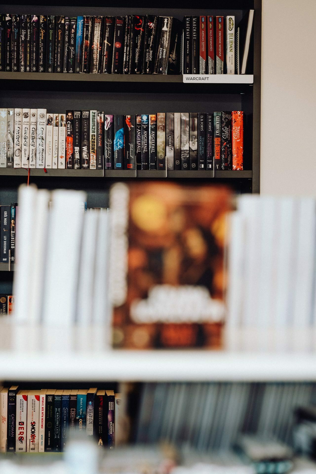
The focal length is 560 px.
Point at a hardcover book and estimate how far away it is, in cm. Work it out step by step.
Position in the image: (17, 138)
Opposite edges: (17, 167), (18, 108)
Span in pixels = √((18 - 17)² + (167 - 108)²) = 59 px
True span ≈ 20.6 cm
Distance = focal length × true span / span in pixels = 560 × 20.6 / 59 = 195.5 cm
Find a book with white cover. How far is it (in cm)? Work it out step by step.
Position in the image: (32, 421)
Opposite edges: (31, 452), (33, 390)
Span in pixels = √((33 - 31)² + (452 - 390)²) = 62 px
True span ≈ 21.1 cm
Distance = focal length × true span / span in pixels = 560 × 21.1 / 62 = 190.6 cm
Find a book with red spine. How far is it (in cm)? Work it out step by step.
Position in the image: (237, 139)
Opposite edges: (237, 110), (238, 169)
Span in pixels = √((238 - 237)² + (169 - 110)²) = 59 px
True span ≈ 20.7 cm
Distance = focal length × true span / span in pixels = 560 × 20.7 / 59 = 196.5 cm
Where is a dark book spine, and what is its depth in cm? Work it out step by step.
Position in the image: (12, 422)
Opposite edges: (10, 452), (12, 391)
Span in pixels = √((12 - 10)² + (452 - 391)²) = 61 px
True span ≈ 20.6 cm
Distance = focal length × true span / span in pixels = 560 × 20.6 / 61 = 189.1 cm
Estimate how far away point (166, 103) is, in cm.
216.7
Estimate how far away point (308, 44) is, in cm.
190.6
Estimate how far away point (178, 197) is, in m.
1.077
